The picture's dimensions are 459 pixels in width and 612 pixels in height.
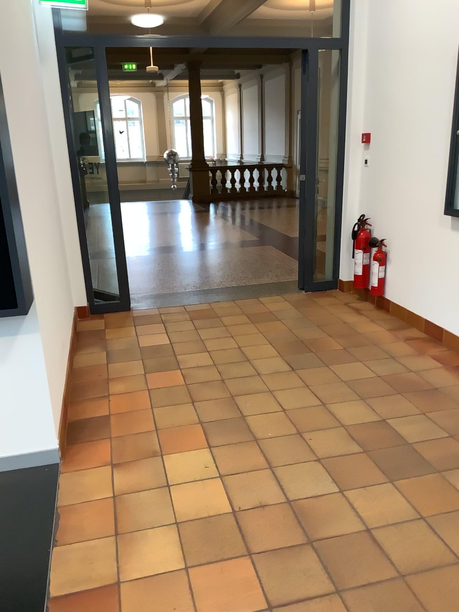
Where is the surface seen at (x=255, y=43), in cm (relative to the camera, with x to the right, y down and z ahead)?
(24, -227, 450)

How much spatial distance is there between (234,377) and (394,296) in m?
1.86

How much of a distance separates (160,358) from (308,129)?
104 inches

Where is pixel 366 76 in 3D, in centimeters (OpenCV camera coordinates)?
(125, -203, 463)

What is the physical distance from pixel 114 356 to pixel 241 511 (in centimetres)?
190

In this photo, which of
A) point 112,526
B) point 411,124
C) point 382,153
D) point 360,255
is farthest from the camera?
point 360,255

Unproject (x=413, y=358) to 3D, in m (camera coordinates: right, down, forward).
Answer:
(1.33, 0.43, 3.64)

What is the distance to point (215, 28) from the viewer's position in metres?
4.29

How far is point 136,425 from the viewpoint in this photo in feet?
9.39

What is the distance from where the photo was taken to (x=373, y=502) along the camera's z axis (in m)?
2.23

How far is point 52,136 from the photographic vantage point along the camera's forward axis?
4.10 meters

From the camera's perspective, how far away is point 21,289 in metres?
2.11

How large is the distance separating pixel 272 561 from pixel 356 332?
251 cm

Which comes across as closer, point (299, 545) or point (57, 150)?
point (299, 545)

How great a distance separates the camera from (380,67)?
438 cm

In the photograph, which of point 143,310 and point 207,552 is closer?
point 207,552

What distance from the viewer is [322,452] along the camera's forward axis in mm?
2592

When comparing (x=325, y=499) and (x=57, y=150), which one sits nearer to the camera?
(x=325, y=499)

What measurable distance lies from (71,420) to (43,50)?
2.86m

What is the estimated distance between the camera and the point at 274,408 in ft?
9.91

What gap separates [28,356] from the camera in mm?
2424

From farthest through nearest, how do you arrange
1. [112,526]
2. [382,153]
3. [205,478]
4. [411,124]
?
1. [382,153]
2. [411,124]
3. [205,478]
4. [112,526]

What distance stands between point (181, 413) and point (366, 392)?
116 centimetres
